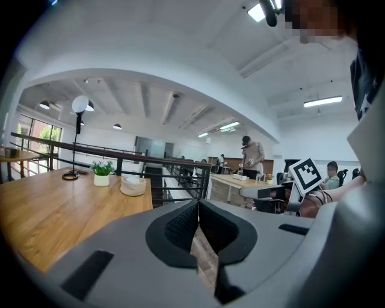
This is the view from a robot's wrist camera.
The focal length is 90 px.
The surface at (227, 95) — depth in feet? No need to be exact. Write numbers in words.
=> five feet
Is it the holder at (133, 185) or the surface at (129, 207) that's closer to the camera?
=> the surface at (129, 207)
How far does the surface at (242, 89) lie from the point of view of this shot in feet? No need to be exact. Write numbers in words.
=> six feet
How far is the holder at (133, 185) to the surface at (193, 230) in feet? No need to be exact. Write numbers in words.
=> two feet
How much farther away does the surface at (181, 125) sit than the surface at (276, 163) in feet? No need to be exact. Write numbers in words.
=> eleven feet
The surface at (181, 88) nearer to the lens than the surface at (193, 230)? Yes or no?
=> no
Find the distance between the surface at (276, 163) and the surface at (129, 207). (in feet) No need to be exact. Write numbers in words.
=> sixteen feet
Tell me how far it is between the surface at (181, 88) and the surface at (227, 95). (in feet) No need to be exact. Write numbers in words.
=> three feet
